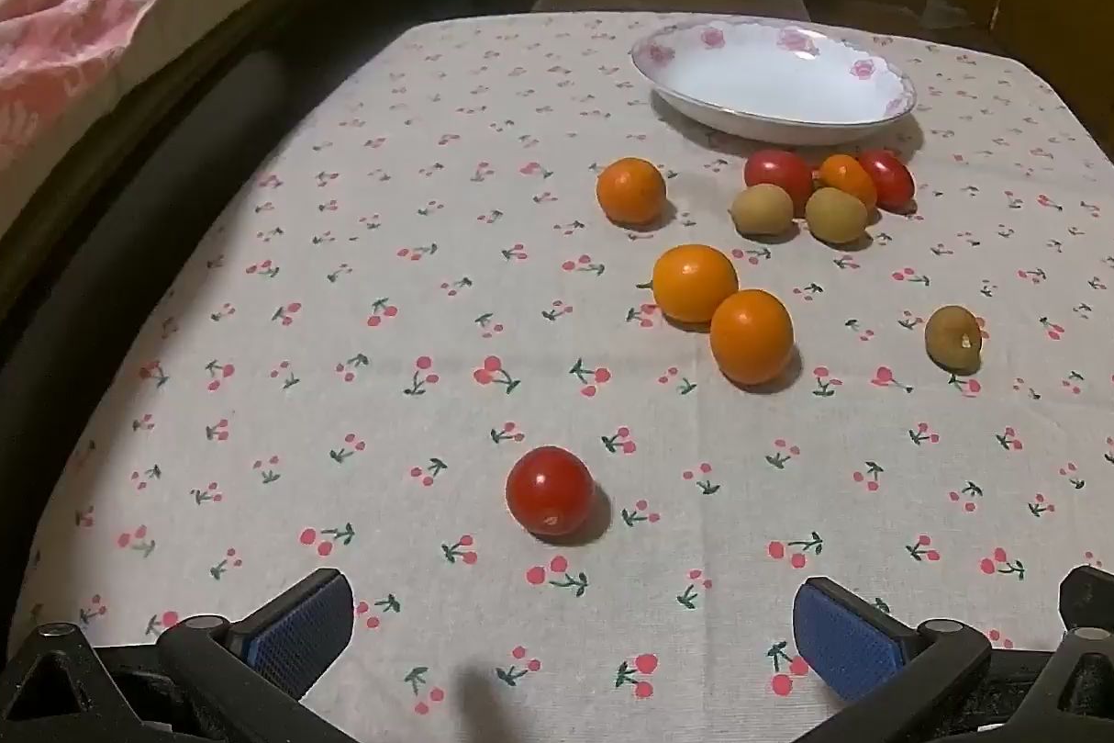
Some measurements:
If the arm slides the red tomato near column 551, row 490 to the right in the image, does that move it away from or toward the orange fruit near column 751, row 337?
toward
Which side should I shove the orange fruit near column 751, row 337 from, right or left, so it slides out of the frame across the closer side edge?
left
